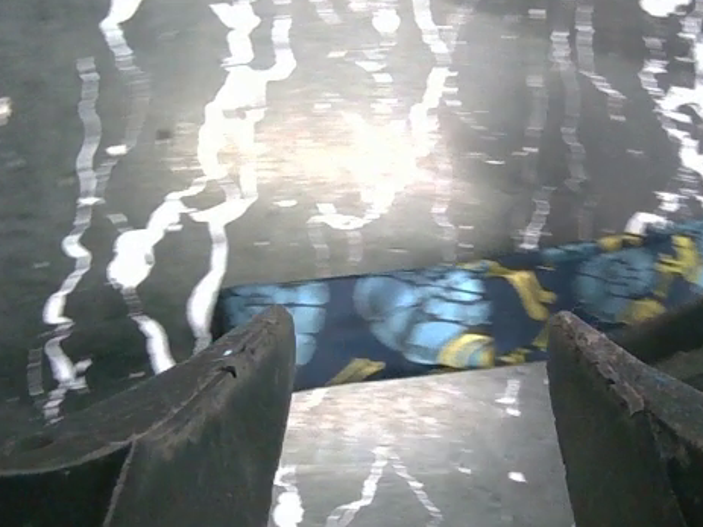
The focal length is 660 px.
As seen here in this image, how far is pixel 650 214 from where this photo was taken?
0.289 metres

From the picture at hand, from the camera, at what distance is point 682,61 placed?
290mm

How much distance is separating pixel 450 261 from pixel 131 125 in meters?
0.130

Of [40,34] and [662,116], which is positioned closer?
[40,34]

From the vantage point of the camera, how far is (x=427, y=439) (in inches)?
10.53

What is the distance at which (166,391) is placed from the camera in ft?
0.327

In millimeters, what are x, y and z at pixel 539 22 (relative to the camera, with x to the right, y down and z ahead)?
(81, -104, 272)

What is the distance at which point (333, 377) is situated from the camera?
0.249 metres

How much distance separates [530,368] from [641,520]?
199mm

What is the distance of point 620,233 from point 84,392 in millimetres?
226

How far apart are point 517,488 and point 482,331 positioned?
0.076 metres

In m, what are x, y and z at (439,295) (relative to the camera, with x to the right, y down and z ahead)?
(0.035, 0.012, 0.255)

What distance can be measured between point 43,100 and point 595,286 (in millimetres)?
220

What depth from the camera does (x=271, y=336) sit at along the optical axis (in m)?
0.132

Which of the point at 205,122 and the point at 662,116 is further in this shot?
the point at 662,116

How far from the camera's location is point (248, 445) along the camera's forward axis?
11.7cm

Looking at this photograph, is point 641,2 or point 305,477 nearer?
point 305,477

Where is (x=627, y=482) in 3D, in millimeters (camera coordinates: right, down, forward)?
(39, 31, 88)

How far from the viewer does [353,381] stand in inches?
10.00

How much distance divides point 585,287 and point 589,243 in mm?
23

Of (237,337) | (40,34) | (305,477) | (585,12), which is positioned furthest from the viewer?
(585,12)

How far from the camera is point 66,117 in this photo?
0.762 ft

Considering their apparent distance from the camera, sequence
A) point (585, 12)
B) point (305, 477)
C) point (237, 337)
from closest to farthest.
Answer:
1. point (237, 337)
2. point (305, 477)
3. point (585, 12)
